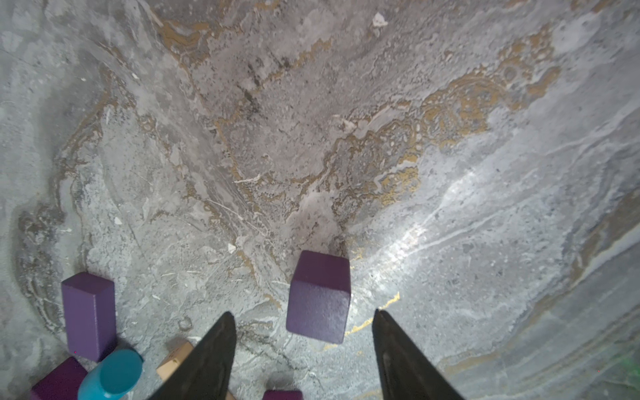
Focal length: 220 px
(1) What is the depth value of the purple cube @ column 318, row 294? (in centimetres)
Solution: Approx. 10.8 centimetres
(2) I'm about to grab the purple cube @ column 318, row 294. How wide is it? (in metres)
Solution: Approx. 0.030 metres
